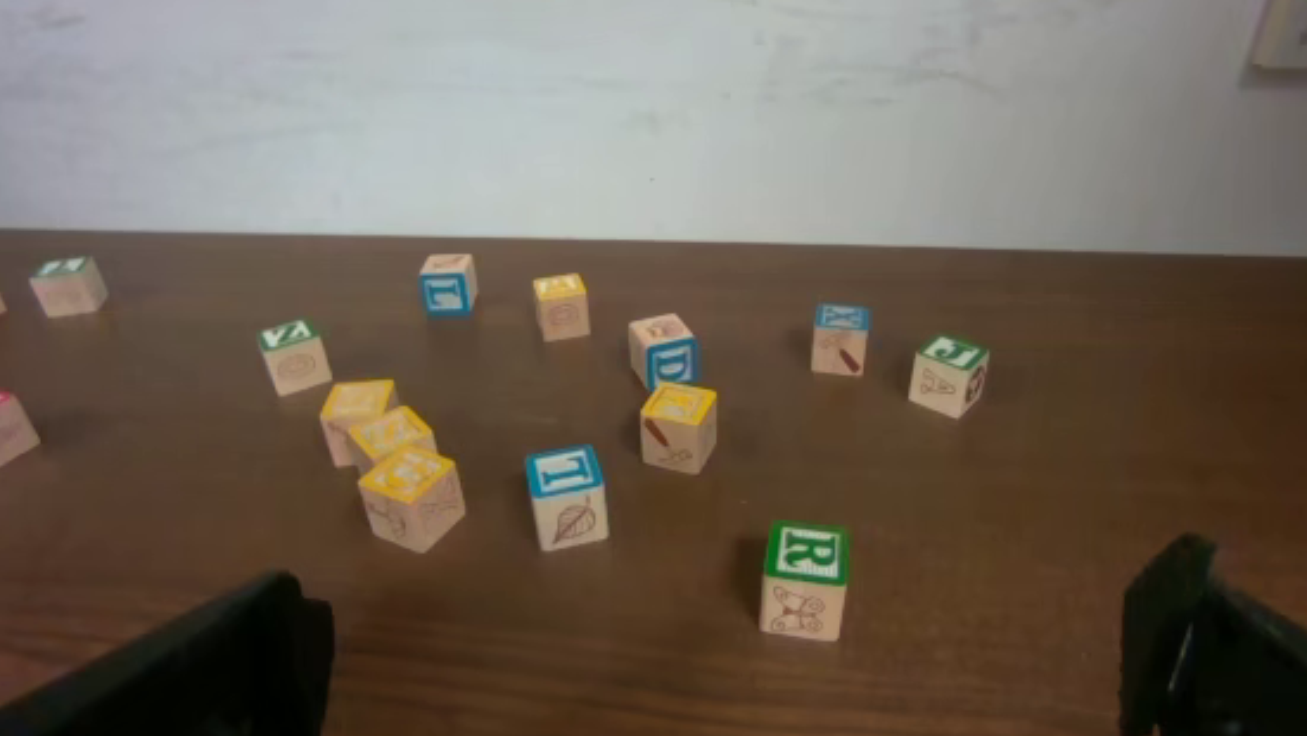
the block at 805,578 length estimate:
4 cm
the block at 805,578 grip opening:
3 cm
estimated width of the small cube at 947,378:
4 cm
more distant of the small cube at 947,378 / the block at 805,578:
the small cube
